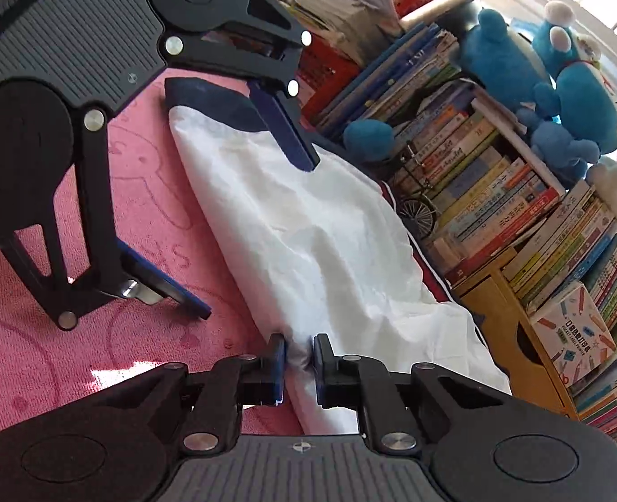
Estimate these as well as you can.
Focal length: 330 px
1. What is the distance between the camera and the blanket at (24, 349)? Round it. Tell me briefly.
9 cm, roughly.
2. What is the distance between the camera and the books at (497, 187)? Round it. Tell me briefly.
44 cm, roughly.
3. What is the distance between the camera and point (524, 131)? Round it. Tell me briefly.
41 cm, roughly.
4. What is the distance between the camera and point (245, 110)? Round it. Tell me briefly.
30 cm, roughly.
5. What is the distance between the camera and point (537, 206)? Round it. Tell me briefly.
38 cm, roughly.
